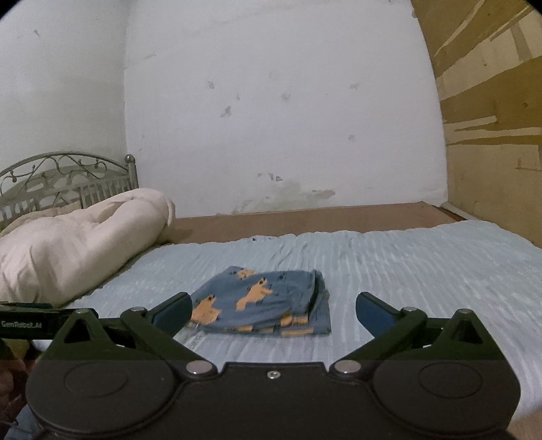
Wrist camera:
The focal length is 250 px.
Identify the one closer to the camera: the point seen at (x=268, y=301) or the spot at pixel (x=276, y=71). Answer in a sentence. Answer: The point seen at (x=268, y=301) is in front.
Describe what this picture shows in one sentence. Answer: A black two-fingered gripper faces a bed with a pale sheet, where a folded dark cloth lies in the middle and bulky white bedding sits by a metal headboard on the left.
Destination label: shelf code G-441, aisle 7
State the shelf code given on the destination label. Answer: The shelf code is G-441.
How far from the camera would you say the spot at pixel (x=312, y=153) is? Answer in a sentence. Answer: The spot at pixel (x=312, y=153) sits about 5 ft away.
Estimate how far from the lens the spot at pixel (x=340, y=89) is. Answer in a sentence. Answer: I'd say 4 ft.
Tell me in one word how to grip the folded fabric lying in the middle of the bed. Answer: Gently
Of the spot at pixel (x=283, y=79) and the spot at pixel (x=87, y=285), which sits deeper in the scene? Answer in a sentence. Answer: I'd go with the spot at pixel (x=283, y=79).
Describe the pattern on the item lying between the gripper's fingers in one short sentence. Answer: It is dark greyish blue with irregular tan-orange patches.
